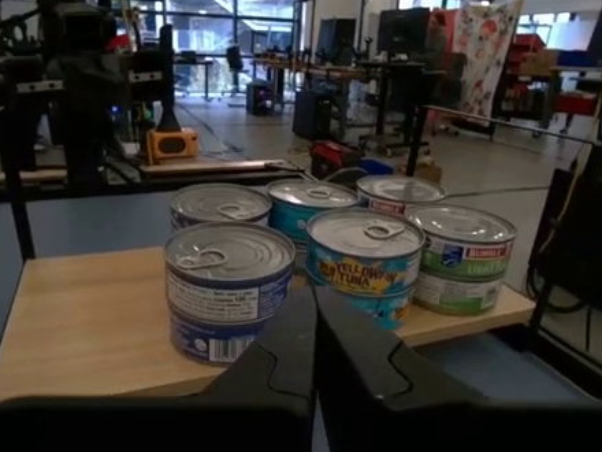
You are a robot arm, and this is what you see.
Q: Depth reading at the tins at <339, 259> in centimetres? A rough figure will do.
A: I'd estimate 30 centimetres.
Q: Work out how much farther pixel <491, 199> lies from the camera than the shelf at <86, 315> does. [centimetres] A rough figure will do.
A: Close to 325 centimetres.
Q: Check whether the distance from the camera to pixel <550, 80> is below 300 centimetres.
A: no
